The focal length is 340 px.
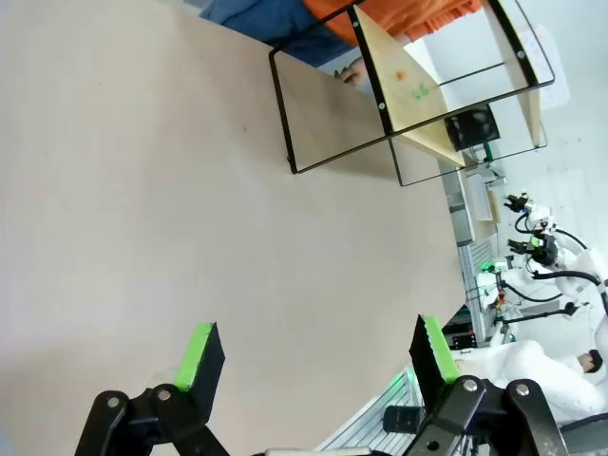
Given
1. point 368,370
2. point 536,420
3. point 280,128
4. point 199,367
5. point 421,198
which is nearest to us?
point 536,420

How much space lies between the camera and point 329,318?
485mm

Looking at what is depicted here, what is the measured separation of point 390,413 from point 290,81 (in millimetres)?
817

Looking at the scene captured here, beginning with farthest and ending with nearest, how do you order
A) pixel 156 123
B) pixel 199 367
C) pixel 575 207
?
pixel 575 207 > pixel 156 123 > pixel 199 367

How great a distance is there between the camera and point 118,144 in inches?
11.49

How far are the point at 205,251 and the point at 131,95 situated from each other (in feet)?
0.607

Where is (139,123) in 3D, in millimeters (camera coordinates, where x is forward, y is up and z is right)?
(313, 113, -170)

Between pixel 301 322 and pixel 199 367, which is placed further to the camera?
pixel 301 322

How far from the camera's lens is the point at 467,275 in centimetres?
196.1

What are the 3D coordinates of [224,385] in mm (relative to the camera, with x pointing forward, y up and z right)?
(330, -159, -84)

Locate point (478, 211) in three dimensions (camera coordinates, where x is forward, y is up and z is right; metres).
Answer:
(2.024, 0.139, 1.112)

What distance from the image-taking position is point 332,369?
469mm

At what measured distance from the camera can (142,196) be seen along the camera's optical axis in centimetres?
30.6

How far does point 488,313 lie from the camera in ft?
6.802

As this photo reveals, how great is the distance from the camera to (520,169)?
3120mm

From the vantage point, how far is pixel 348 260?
0.553 meters

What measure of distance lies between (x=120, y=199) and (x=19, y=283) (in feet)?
0.401

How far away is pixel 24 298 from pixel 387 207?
64.7 cm

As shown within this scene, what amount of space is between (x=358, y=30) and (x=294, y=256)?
315mm

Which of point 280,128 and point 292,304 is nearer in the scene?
point 292,304

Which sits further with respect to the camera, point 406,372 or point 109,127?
point 406,372

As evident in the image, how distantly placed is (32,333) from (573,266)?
1256 millimetres

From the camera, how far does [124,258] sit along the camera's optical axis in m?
0.280
